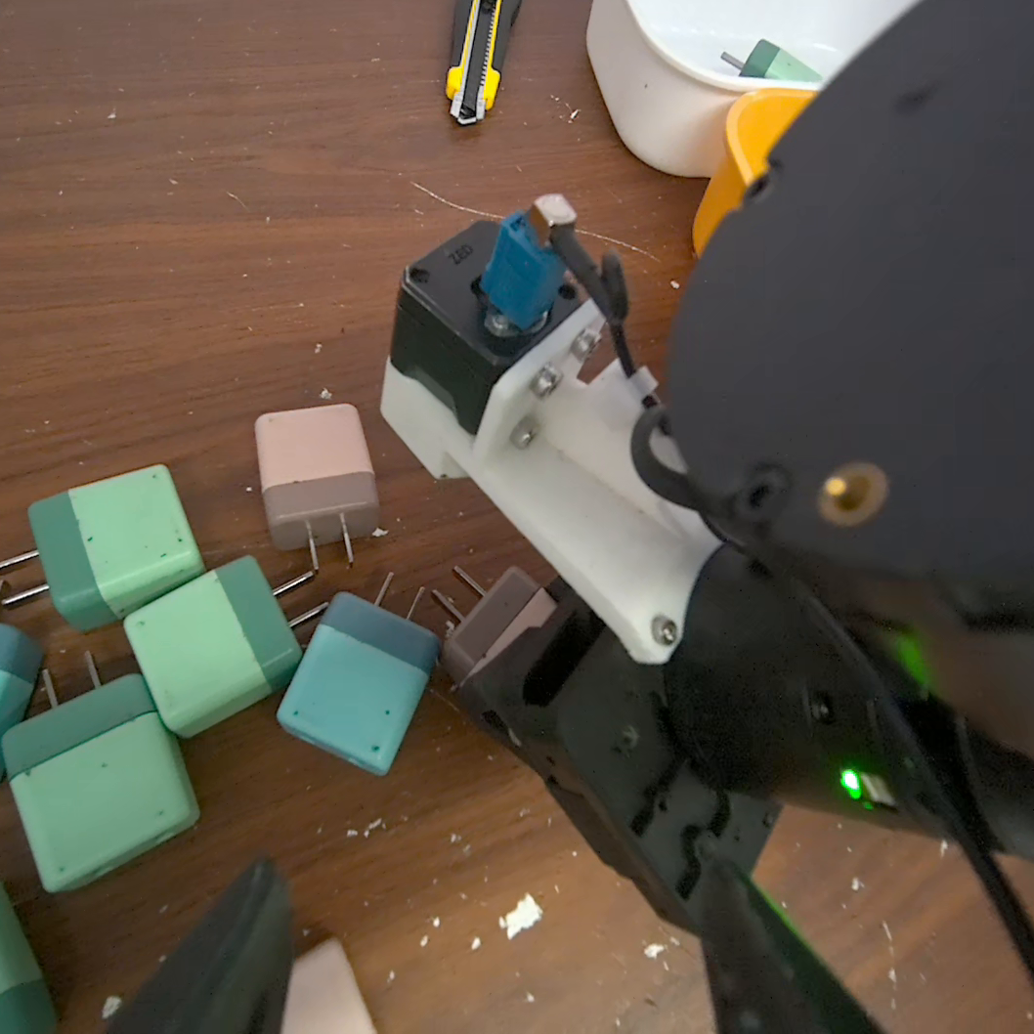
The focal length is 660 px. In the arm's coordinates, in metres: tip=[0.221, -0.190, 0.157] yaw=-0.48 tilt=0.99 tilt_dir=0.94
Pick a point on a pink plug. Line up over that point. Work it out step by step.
Pink plug: pixel (328, 988)
Going straight down, the gripper lands at: (391, 884)
Gap right in the image ≈ -0.018 m
Gap up in the image ≈ -0.024 m
Image right, in the arm's axes = (cos(yaw), sin(yaw)) = (cos(-0.48), sin(-0.48)) = (0.887, -0.462)
Image up, in the arm's axes = (-sin(yaw), cos(yaw)) = (0.462, 0.887)
Move = gap right · image right + gap up · image up = -0.018 · (0.887, -0.462) + (-0.024) · (0.462, 0.887) = (-0.027, -0.013) m
Target = tip + move = (0.221, -0.190) + (-0.027, -0.013) = (0.194, -0.203) m
Length of the move = √((-0.027)² + (-0.013)²) = 0.030 m
Lined up before the move (within 0.02 m)? 0.030 ≥ 0.02, so no
